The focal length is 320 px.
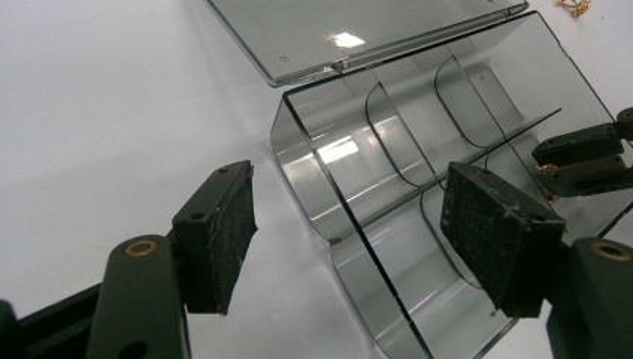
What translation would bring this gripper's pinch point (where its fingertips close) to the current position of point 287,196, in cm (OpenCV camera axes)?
(-2.4, 0.2, 4.2)

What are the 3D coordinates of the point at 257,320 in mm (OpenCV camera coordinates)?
(-24, 59, 133)

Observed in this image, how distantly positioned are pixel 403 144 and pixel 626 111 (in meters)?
0.126

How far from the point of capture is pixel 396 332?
120 millimetres

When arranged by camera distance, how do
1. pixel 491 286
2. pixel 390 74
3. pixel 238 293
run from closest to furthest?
1. pixel 491 286
2. pixel 238 293
3. pixel 390 74

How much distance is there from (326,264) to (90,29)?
0.157 meters

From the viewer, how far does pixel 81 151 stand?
134 mm

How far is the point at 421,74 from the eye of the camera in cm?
19.5

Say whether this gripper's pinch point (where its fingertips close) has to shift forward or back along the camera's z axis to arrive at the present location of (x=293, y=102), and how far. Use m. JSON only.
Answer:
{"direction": "forward", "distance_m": 0.021}

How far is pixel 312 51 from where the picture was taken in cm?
18.8

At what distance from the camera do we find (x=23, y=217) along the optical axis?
0.121 meters

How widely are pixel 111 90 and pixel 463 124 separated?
0.195m

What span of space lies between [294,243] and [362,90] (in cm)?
8.3

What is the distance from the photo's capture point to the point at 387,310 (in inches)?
4.67

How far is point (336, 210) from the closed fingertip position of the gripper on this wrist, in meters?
0.010

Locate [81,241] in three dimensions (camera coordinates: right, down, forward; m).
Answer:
(-0.090, 0.024, 0.124)

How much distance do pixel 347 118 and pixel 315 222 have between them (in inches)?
2.47

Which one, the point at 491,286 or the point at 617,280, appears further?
the point at 491,286

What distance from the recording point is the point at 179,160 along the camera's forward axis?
0.474ft

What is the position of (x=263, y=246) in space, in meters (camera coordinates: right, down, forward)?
(-0.023, 0.030, 0.144)

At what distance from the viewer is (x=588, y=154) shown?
0.605ft

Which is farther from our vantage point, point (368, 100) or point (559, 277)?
point (368, 100)

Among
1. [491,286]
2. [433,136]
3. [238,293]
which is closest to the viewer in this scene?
[491,286]

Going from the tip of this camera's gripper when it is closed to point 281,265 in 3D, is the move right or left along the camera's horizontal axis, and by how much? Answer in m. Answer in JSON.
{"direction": "left", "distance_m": 0.026}

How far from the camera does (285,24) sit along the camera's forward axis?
0.619 ft

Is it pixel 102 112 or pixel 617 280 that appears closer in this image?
pixel 617 280

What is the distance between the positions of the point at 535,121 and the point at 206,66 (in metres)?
0.202
